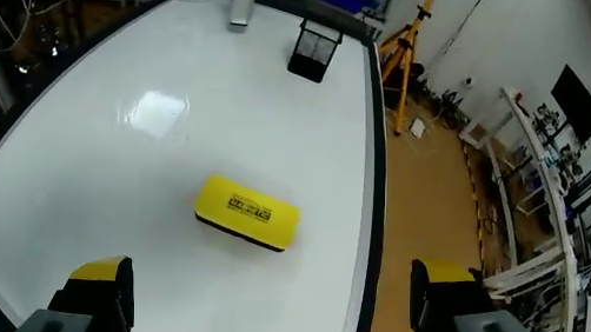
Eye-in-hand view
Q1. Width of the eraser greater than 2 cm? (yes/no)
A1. yes

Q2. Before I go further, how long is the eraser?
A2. approx. 11.1 cm

